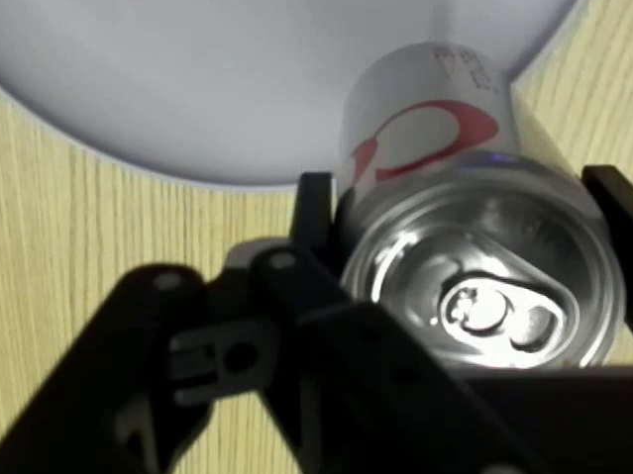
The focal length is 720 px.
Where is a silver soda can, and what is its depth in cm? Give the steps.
Location: (474, 235)
Edge pixels: (338, 212), (592, 200)
Span in pixels = sqrt((592 - 338)^2 + (212 - 200)^2) = 254 px
True span: about 4.9 cm
Depth = focal length * true span / span in pixels = 720 * 4.9 / 254 = 13.9 cm
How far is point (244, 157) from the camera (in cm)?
29.0
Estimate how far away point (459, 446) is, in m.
0.073
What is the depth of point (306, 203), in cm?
15.2
